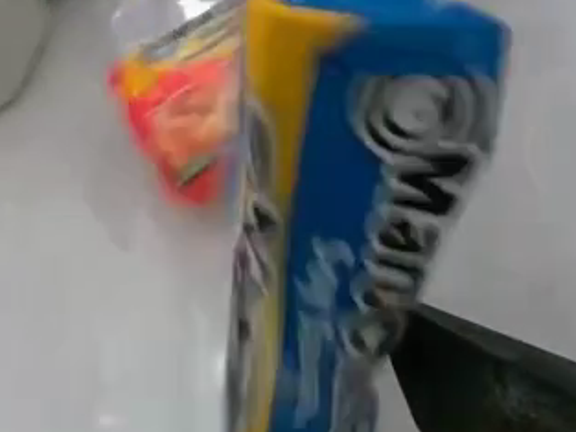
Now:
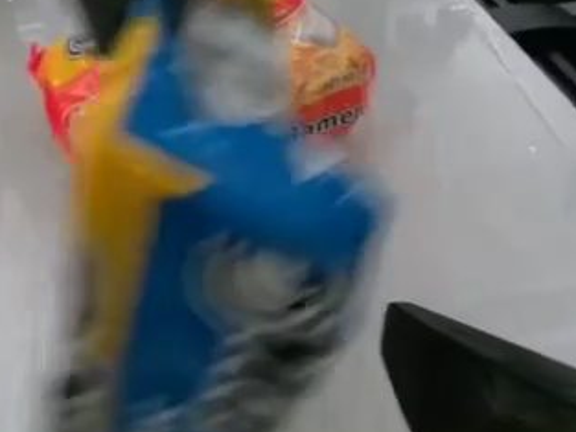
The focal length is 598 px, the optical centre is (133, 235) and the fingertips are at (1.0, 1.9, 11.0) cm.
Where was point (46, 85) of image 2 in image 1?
[127, 97]
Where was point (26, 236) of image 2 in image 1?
[129, 241]
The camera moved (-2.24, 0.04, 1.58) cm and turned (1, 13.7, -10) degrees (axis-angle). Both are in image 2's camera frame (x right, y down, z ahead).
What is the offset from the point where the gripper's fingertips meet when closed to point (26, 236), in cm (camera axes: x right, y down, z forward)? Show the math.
Match in image 1: (129, 241)
Lens distortion: small
Without the rotation = (129, 241) rotated by (-1, -13.7, 10) degrees = (-18, 238)
Shift in x = -18 - 26 = -44 px
Pixels from centre = -18 - 133 = -151 px
Depth = (focal length × move right - pixels from centre × move ahead) / shift = (598 × (-2.24) - (-151) × 1.58) / (-44) = (-1339.52 - (-238.58)) / (-44) = -1100.94 / (-44) = 25.0 cm
Right of the camera = (x - centre x) × depth / focal length = (26 - 133) × 25.0 / 598 = -4.5 cm
Down from the camera = (y - centre y) × depth / focal length = (236 - 235) × 25.0 / 598 = 0.0 cm
From the fingertips = (right, down, depth) - fingertips = (-4.5, 0.0, 25.0) - (1.0, 1.9, 11.0) = (-5.5, -1.9, 14.0) cm
Between the fingers? no
